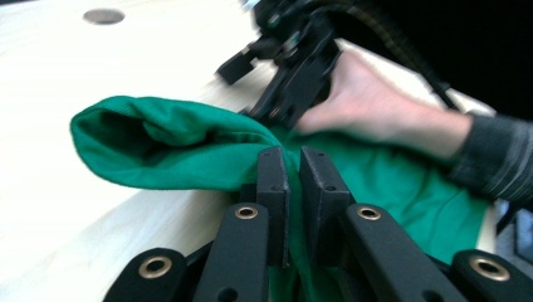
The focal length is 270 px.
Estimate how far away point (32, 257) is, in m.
0.163
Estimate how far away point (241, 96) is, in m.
0.307
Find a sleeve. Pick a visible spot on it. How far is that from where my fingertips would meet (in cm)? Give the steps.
Where the fingertips would meet: at (289, 169), depth ≈ 11.4 cm
Sleeve: at (499, 161), depth ≈ 22.6 cm
Forward = object depth - fingertip depth = 22.6 - 11.4 = 11.2 cm
Right of the fingertips ≈ 18.5 cm
Down from the fingertips ≈ 0.1 cm
Straight-line distance = √(forward² + right² + down²) = √(11.2² + 18.5² + 0.1²) = 21.6 cm
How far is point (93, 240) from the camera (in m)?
0.176
